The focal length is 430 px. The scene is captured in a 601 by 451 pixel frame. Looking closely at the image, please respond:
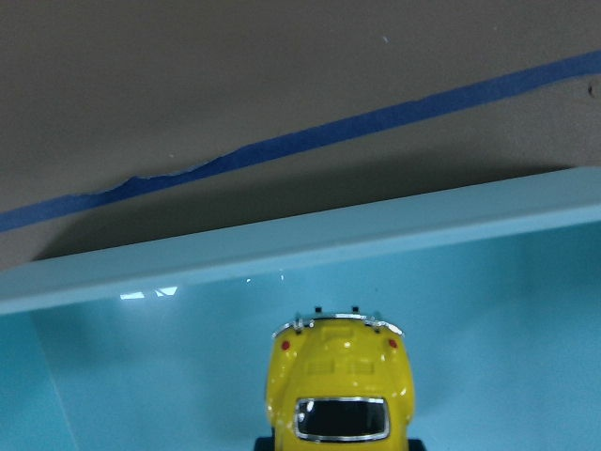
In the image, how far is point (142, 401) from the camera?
0.818ft

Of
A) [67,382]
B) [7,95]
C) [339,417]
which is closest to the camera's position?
[339,417]

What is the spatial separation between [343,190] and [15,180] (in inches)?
6.84

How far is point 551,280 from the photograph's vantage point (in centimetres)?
21.5

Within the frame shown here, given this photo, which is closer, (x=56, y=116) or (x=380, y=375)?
(x=380, y=375)

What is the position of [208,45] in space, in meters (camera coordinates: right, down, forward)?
(-0.044, -0.085, 0.205)

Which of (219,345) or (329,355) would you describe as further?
(219,345)

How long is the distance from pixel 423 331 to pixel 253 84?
0.497 ft

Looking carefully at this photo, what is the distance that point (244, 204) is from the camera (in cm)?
22.0

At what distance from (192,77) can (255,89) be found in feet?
0.102

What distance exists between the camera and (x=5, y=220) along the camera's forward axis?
23.6 centimetres

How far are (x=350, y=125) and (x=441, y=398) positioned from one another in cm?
15.3

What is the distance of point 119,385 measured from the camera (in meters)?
0.248

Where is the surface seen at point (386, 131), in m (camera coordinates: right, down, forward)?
(0.041, -0.044, 0.206)

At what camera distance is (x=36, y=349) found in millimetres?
241

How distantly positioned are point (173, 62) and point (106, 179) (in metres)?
0.070

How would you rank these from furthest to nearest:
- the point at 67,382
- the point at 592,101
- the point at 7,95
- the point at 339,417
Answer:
the point at 67,382
the point at 7,95
the point at 592,101
the point at 339,417

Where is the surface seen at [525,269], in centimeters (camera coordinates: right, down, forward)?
(11.1, 2.2, 21.5)

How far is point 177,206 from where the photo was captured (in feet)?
0.735

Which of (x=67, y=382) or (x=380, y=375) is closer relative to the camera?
(x=380, y=375)

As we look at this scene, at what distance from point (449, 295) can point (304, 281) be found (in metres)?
0.074

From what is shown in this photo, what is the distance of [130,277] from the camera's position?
147mm

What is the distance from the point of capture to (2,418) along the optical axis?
8.56 inches
